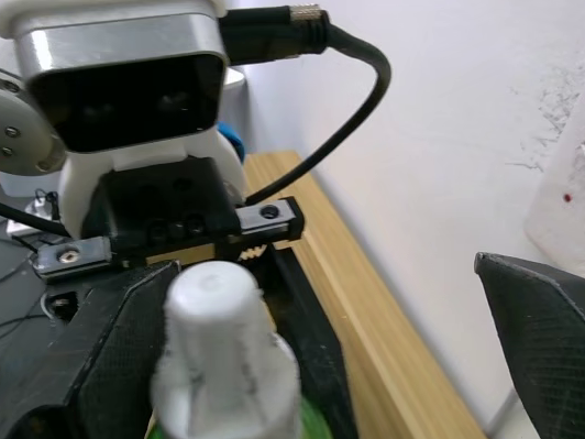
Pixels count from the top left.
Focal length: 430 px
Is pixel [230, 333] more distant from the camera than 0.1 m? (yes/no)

no

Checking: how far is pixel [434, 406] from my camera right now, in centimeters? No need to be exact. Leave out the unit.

34

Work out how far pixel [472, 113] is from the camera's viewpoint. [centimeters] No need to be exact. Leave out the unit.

32

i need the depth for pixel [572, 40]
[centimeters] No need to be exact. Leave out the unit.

23

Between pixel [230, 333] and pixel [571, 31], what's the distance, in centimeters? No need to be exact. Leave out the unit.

26

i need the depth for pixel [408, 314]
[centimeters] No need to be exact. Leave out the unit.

44

